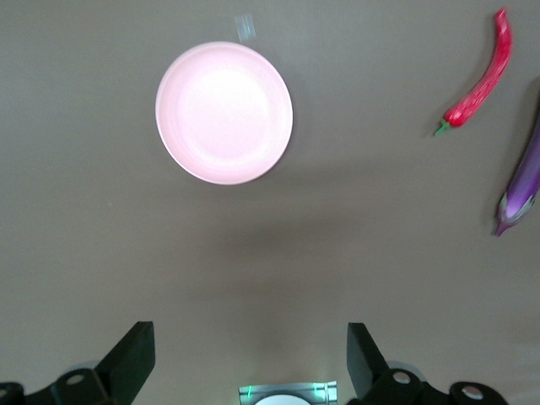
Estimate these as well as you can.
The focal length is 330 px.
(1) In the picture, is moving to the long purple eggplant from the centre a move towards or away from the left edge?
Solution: Away from
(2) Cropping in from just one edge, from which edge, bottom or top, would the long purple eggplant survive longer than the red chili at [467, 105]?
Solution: Top
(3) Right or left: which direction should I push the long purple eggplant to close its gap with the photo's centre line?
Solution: Left
